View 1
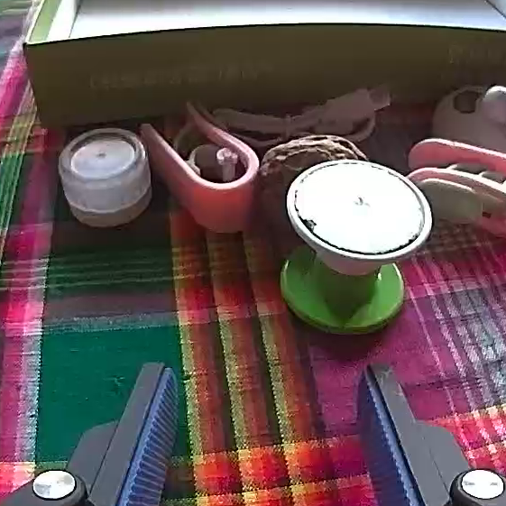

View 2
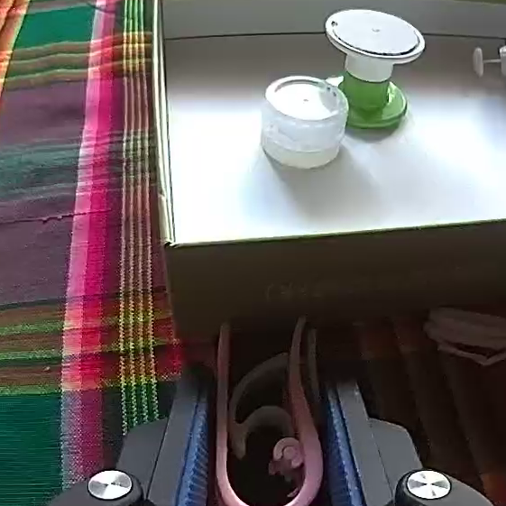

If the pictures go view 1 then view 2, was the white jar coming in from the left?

Yes

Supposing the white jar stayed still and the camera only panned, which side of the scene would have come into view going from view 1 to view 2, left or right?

Left

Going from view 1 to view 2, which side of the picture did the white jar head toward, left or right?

Right

